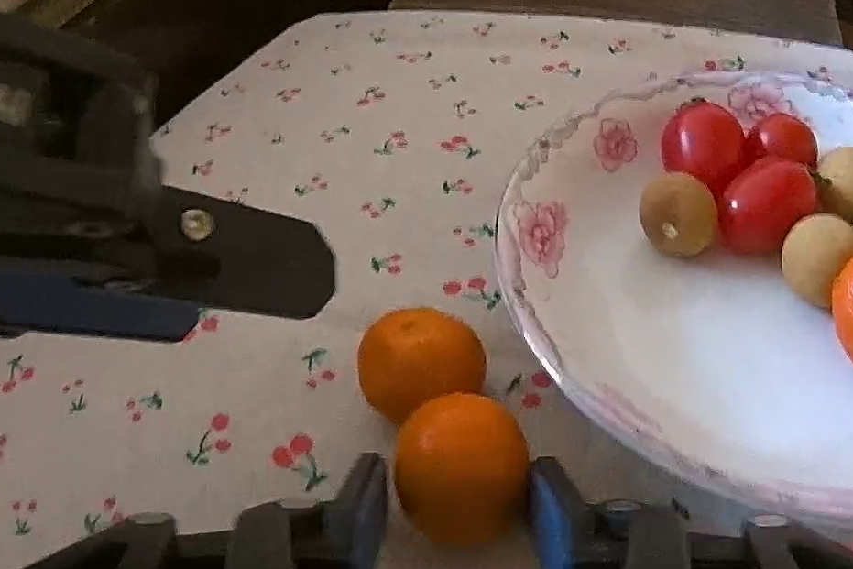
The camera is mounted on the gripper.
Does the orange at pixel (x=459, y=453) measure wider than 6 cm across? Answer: no
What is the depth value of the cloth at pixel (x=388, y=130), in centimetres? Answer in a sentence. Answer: The estimated depth of the cloth at pixel (x=388, y=130) from the camera is 29.1 cm.
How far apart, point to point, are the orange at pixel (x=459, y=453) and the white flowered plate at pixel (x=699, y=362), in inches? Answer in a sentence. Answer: The distance of the orange at pixel (x=459, y=453) from the white flowered plate at pixel (x=699, y=362) is about 3.4 in.
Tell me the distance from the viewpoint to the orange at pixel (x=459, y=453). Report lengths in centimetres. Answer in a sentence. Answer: The range from the camera to the orange at pixel (x=459, y=453) is 13.0 cm.
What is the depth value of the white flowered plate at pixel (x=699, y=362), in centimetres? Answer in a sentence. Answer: The z-distance from the camera to the white flowered plate at pixel (x=699, y=362) is 18.2 cm.
